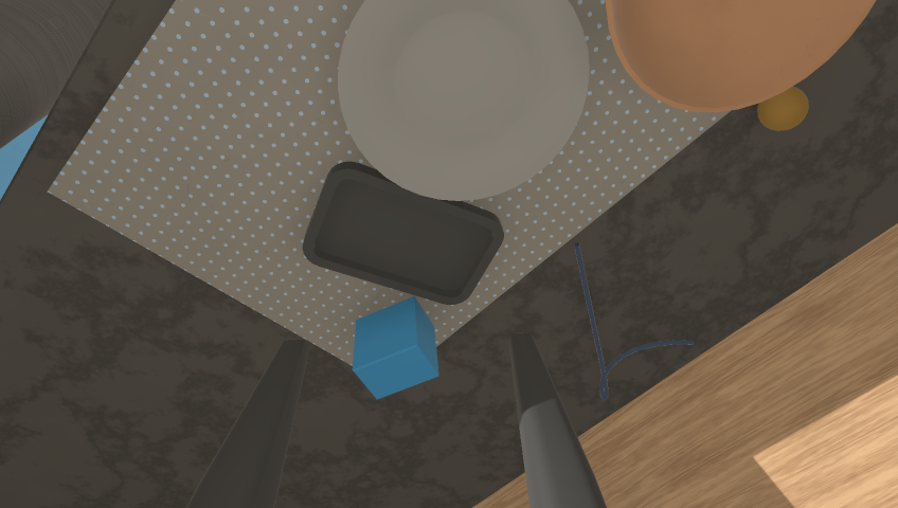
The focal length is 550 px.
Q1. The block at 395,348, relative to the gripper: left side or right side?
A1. Left

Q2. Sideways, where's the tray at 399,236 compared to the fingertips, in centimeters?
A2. 2.4 cm left

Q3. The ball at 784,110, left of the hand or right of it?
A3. Right

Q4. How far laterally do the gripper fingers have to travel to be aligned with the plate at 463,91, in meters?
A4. 0.024 m right

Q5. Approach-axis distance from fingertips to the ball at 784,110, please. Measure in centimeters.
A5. Roughly 25.2 cm

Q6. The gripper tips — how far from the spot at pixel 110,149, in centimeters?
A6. Roughly 33.1 cm

